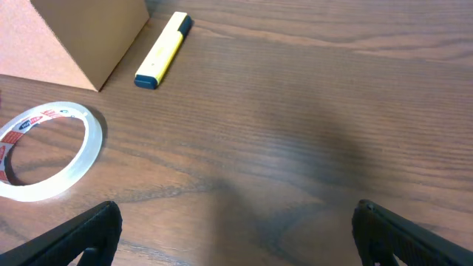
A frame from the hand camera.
### Relative to the gripper, is the white tape roll positioned on the left or the right in this image?
1: left
2: right
1

### Quick question: if the gripper goes left, does it move toward the box at 68,37?
1: No
2: Yes
2

